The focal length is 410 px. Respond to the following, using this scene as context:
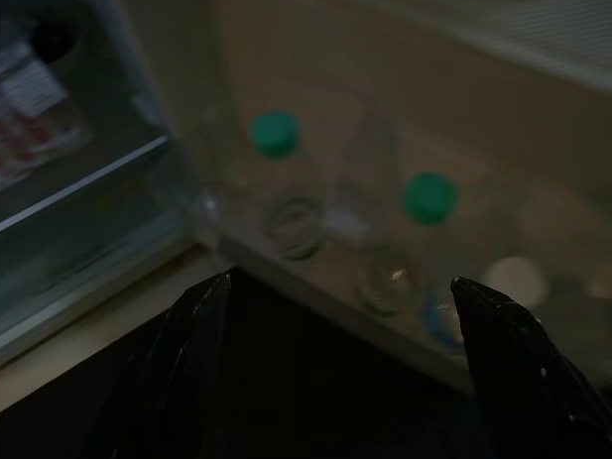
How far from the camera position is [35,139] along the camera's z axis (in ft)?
1.76

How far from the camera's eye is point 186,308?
8.5 centimetres

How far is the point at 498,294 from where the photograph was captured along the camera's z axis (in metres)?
0.09

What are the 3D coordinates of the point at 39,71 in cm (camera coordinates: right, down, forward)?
(-34.2, -20.2, 52.2)

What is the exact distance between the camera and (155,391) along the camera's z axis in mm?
66

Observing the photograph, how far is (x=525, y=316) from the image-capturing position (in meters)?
0.08

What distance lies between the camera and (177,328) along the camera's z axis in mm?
79

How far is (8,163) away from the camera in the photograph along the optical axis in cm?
53.2

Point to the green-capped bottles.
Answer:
(429, 198)

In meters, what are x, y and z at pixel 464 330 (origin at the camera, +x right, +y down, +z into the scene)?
(0.040, 0.025, 0.101)

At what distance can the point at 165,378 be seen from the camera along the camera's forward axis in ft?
0.23

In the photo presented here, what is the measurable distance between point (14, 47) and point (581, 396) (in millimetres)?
670
